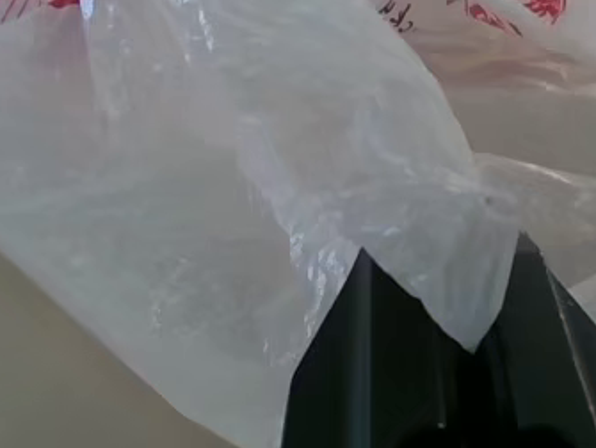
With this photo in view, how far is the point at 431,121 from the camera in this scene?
3.22 inches

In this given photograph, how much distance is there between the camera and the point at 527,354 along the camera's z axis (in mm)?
62

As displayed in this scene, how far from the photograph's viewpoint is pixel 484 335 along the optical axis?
0.215 ft

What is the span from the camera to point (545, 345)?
0.063 metres

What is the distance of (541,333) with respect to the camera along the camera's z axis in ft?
0.210

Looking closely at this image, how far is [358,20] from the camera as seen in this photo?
0.320 feet

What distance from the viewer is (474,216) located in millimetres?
70

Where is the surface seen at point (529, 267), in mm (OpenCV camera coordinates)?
(24, 5, 71)

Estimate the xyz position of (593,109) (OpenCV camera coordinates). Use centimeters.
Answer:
(8.3, -3.2, 18.9)

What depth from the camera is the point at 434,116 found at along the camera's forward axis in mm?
83

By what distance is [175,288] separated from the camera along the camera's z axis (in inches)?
5.27
